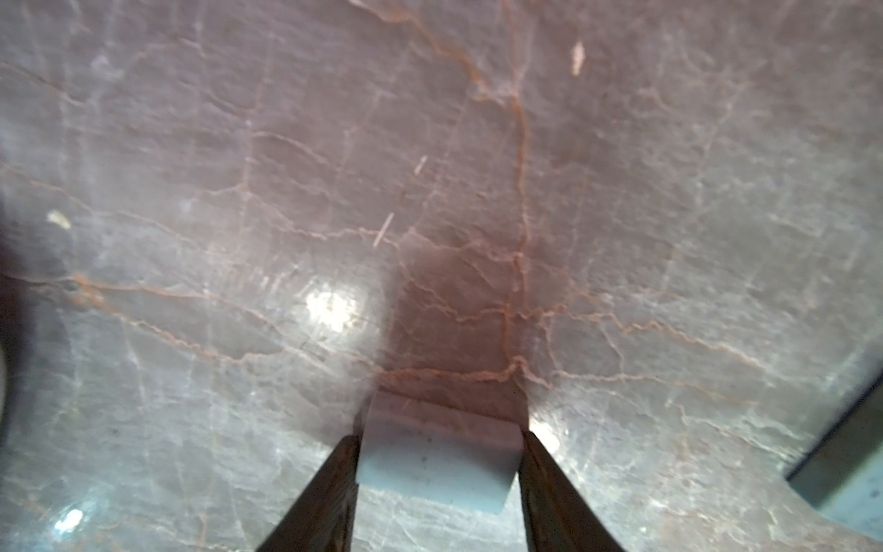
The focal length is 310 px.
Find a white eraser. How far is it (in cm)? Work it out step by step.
Pixel: (437, 453)
Edge pixels: (362, 436), (515, 472)
Span in the image = √((515 - 362)² + (472 - 436)²) = 157 px
True span ≈ 4.4 cm
Depth = focal length · true span / span in the image = 310 · 4.4 / 157 = 8.7 cm
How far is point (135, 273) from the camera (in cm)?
8.6
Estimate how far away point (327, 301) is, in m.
0.086
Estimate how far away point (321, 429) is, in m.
0.098
